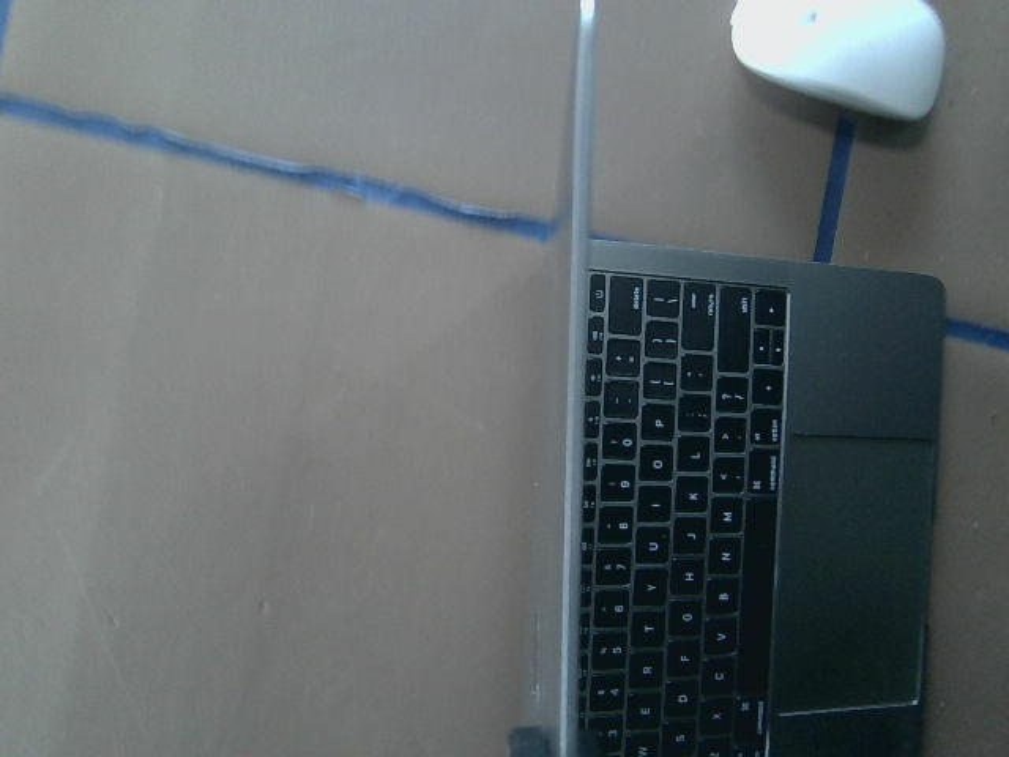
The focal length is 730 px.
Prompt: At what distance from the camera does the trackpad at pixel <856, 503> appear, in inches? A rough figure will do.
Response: ~14 in

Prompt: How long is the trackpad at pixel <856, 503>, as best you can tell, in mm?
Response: ~128 mm

